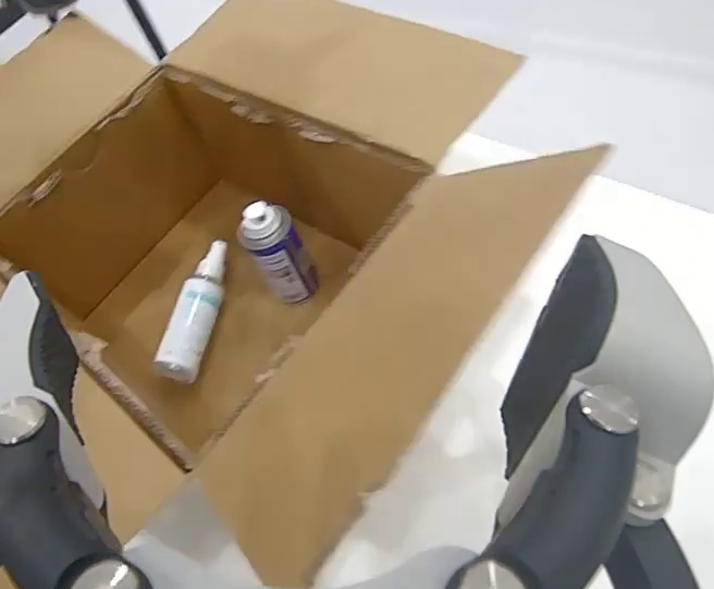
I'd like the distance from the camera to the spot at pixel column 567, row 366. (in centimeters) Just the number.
8.8

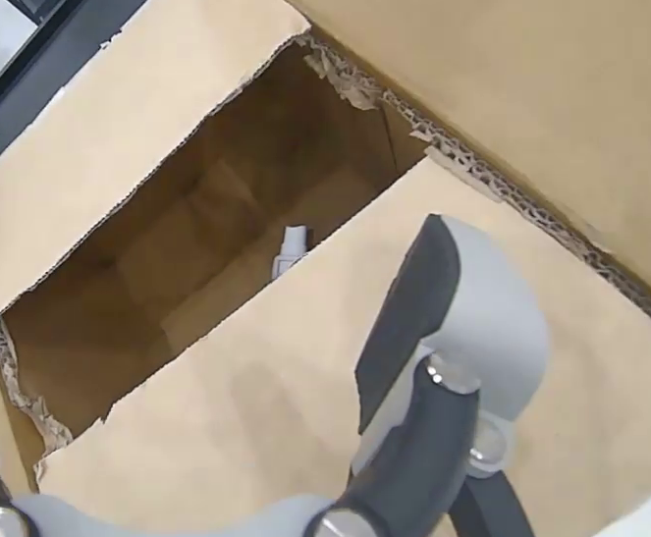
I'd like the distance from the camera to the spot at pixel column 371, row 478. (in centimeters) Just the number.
7.2

